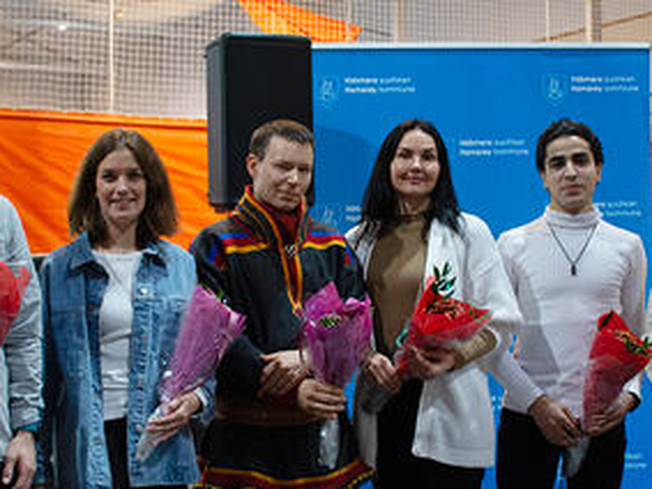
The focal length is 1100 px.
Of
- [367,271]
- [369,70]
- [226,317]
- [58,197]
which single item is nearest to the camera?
[226,317]

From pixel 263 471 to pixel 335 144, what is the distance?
7.16ft

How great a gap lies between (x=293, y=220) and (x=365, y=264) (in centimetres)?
32

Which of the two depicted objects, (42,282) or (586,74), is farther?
(586,74)

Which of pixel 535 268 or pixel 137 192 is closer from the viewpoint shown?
pixel 137 192

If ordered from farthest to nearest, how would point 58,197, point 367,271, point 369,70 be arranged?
point 58,197
point 369,70
point 367,271

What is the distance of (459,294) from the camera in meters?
2.82

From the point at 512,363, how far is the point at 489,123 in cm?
201

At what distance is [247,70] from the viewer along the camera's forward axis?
12.4 ft

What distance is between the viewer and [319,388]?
2.45m

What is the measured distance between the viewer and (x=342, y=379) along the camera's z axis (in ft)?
8.16

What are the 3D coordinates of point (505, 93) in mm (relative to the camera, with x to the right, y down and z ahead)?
(728, -613, 4703)

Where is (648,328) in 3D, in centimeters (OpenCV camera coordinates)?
(87, 23, 310)

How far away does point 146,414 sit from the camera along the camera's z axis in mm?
2296

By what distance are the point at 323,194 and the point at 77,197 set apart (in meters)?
2.08

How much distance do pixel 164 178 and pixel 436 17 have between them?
6726 millimetres

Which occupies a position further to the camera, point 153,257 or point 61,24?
point 61,24

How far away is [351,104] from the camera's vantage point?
4511 millimetres

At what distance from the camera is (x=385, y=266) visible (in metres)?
2.84

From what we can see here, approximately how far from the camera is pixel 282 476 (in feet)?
8.18

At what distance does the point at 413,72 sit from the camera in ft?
15.1

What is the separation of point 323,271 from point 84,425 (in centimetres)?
70

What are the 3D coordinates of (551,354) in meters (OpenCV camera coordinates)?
(0.58, 0.29, 2.94)
